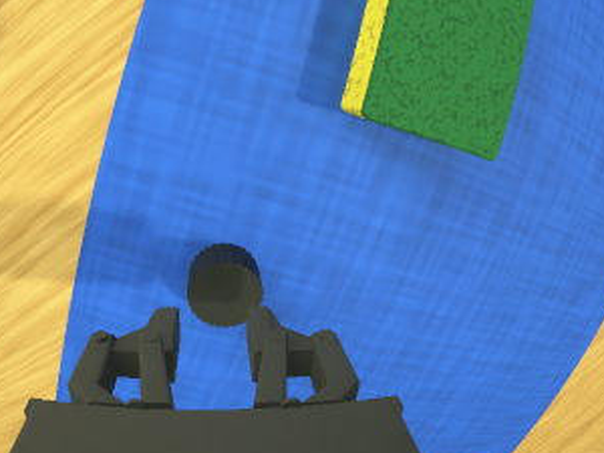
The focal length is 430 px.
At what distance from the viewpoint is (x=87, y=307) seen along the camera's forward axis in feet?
0.57

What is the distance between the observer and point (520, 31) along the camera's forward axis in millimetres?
138

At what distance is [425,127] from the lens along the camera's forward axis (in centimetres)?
14.3

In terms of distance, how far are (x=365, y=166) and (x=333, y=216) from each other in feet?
0.08

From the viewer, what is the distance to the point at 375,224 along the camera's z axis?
18.6cm

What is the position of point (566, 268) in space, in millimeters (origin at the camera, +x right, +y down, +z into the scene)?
(162, 28, 226)

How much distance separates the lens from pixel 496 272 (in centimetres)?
21.2

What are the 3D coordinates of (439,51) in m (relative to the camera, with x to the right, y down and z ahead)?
(0.050, -0.058, 0.134)

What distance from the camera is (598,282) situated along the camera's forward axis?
0.24 meters

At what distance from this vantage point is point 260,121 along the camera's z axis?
16.0 centimetres

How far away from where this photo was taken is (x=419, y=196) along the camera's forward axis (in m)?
0.19

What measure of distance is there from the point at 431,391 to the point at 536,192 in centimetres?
12.5
